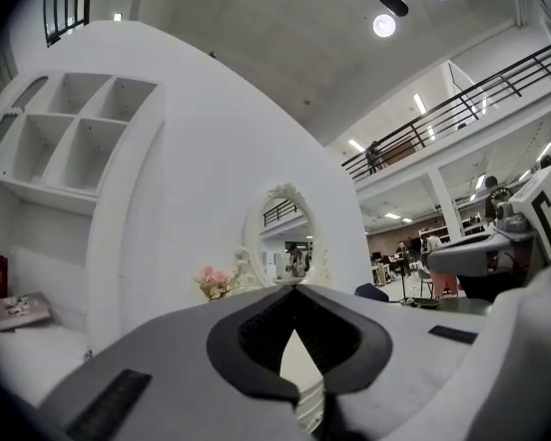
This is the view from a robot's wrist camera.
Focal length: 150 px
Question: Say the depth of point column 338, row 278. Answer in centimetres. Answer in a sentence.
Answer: Point column 338, row 278 appears at a camera distance of 105.5 centimetres.

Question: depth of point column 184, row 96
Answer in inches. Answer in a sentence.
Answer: Along the camera's viewing axis, point column 184, row 96 is 31.5 inches out.

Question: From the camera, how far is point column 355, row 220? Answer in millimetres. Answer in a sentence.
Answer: The estimated depth of point column 355, row 220 from the camera is 1455 millimetres.

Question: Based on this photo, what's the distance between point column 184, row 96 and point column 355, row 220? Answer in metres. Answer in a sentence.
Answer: Point column 355, row 220 lies at a distance from point column 184, row 96 of about 1.884 metres.

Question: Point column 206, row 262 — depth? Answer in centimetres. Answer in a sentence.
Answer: The depth of point column 206, row 262 is 68.5 centimetres.

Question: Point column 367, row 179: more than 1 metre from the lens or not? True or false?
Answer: true

